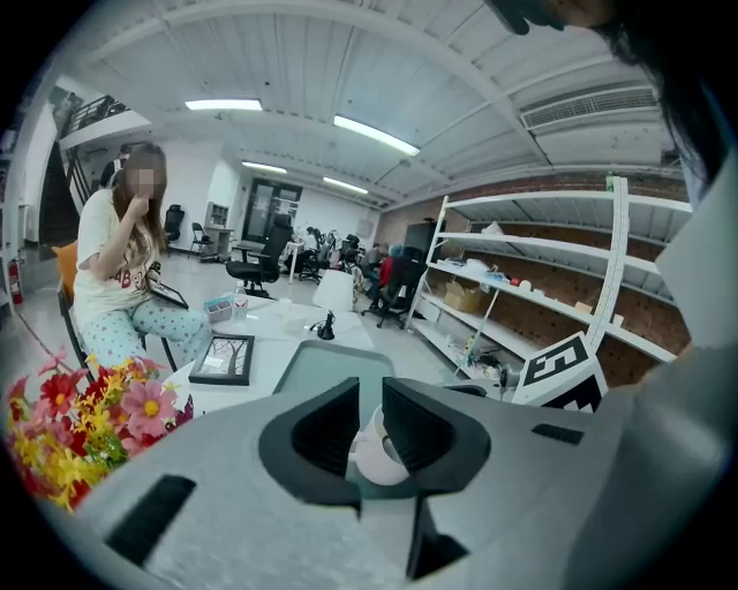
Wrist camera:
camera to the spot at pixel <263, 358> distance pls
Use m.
0.337 meters
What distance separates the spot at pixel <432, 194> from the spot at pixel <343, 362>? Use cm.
417.5 centimeters
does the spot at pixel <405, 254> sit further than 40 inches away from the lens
yes
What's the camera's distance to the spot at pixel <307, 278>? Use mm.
3793 millimeters
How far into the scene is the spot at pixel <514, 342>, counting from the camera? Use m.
1.225 meters
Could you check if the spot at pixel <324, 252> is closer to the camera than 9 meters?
yes
